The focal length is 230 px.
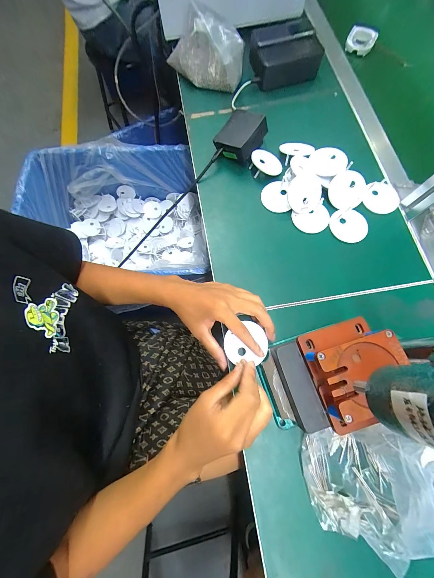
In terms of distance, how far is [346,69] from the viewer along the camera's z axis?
0.479 metres

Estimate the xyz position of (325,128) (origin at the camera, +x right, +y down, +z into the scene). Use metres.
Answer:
(0.232, -0.346, 0.497)

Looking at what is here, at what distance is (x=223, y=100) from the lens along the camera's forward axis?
1.569 ft

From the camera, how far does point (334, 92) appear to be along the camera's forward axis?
18.90 inches

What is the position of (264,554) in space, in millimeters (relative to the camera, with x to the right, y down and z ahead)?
(56, 318, 272)

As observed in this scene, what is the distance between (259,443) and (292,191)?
39.6cm

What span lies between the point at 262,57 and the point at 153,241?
540mm

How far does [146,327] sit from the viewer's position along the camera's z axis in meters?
0.527

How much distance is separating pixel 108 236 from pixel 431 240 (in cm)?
85.1

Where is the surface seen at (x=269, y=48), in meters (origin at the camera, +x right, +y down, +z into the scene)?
(0.100, -0.466, 0.446)

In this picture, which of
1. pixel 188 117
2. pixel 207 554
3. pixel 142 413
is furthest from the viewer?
pixel 207 554

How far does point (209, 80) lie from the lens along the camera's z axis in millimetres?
456

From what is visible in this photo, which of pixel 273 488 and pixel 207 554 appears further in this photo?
pixel 207 554

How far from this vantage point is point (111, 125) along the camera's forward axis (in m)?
1.254

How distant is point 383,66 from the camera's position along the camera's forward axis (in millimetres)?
536

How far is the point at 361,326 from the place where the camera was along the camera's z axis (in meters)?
0.278

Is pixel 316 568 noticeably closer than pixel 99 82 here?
Yes

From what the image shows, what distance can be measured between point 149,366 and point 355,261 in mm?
419

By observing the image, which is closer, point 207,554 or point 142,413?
point 142,413

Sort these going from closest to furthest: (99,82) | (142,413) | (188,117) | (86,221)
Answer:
(142,413)
(188,117)
(86,221)
(99,82)

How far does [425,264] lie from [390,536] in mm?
367

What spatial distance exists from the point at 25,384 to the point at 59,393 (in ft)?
0.169

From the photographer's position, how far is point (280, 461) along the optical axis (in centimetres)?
30.1
